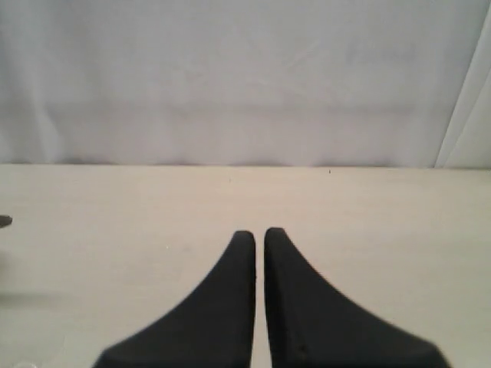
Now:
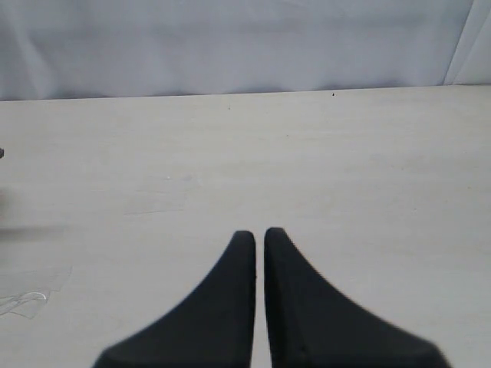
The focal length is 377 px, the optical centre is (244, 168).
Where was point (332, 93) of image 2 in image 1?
[329, 170]
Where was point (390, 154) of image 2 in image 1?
[386, 234]
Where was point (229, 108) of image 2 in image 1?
[229, 180]
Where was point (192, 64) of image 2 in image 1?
[197, 137]
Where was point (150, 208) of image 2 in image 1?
[148, 279]
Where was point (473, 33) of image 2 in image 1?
[461, 122]
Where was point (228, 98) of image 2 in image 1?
[229, 170]
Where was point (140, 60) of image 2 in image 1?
[148, 131]
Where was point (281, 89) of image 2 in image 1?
[281, 164]
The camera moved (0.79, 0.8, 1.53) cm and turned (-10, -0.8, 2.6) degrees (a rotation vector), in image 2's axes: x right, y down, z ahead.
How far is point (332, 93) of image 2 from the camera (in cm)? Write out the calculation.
Same point in image 1: (329, 170)
Lens distortion: small
Corrected for the turn = (329, 170) rotated by (10, 0.8, -2.6) degrees = (334, 99)
Disparity in y = 99 - 93 = 6 px, too small to triangulate
Depth: about 68.7 cm
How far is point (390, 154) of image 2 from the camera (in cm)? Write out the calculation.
Same point in image 1: (386, 234)
Lens distortion: small
Corrected for the turn = (386, 234) rotated by (10, 0.8, -2.6) degrees = (391, 161)
Disparity in y = 161 - 154 = 7 px, too small to triangulate
Depth: about 50.9 cm
